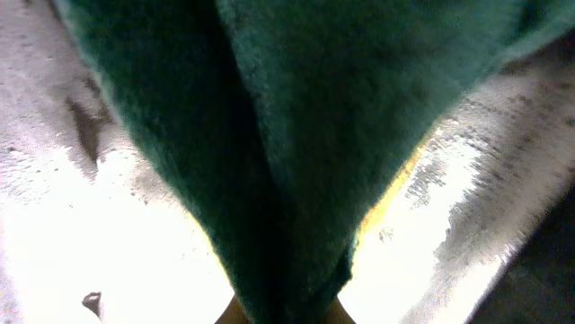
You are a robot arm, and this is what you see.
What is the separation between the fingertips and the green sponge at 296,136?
4.6 cm.
